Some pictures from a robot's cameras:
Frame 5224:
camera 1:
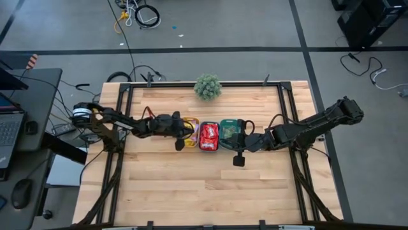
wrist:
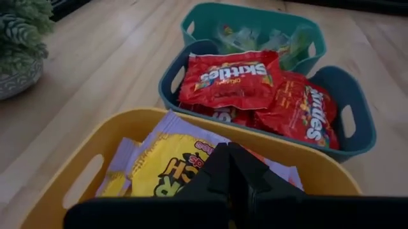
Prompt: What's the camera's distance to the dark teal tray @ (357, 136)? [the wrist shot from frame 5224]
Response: 14.7 centimeters

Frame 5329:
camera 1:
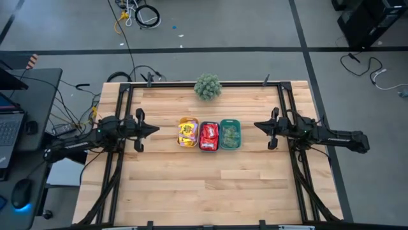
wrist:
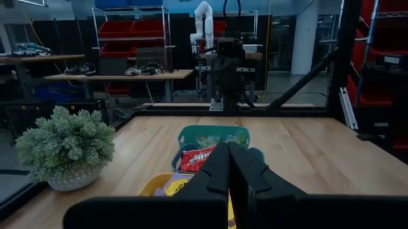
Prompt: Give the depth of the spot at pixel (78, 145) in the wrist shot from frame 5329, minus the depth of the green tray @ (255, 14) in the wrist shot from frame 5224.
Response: 5.6 centimeters

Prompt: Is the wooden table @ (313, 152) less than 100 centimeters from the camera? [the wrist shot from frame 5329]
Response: yes

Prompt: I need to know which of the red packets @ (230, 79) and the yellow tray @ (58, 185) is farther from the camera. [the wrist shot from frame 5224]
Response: the red packets

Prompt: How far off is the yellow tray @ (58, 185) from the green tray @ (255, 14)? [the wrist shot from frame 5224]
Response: 27.5 centimeters

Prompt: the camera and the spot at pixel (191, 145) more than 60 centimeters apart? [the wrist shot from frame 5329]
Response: no

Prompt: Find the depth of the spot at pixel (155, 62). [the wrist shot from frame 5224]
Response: 27.7 centimeters

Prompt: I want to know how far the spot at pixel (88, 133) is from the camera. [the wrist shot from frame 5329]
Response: 33.8 centimeters

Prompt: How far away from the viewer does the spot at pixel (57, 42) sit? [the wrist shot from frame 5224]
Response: 29.4 centimeters

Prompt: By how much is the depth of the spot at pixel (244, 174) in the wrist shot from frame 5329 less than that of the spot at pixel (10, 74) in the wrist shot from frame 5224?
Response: 11.9 centimeters

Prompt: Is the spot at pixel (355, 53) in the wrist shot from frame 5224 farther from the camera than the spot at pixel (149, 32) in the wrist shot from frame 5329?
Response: no

